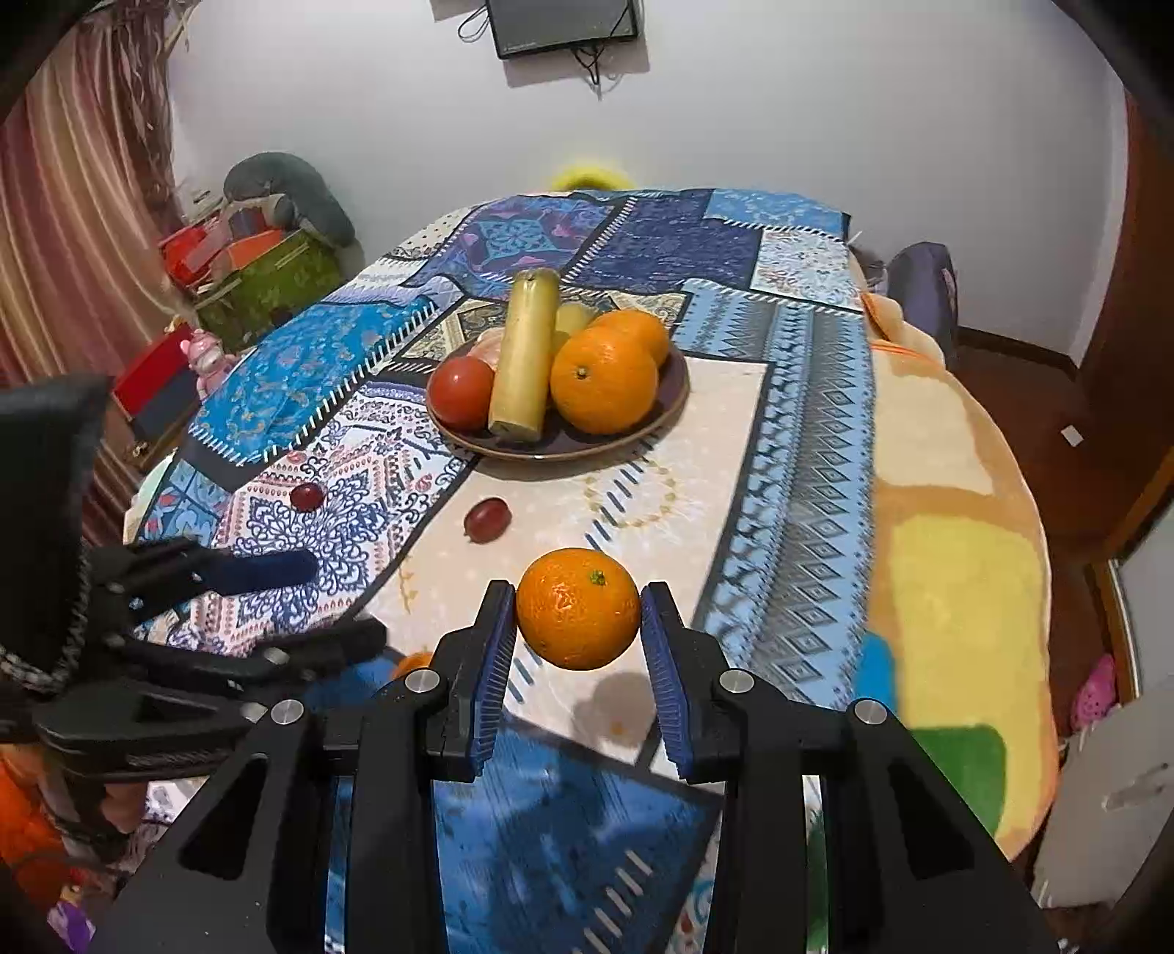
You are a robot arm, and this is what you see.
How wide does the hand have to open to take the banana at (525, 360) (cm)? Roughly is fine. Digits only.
3
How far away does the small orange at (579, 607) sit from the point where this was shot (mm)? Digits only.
109
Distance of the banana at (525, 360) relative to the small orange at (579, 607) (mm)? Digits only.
191
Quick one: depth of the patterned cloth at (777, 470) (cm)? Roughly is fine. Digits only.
26
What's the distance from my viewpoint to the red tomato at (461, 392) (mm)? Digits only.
274
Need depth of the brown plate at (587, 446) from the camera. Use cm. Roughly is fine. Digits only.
28
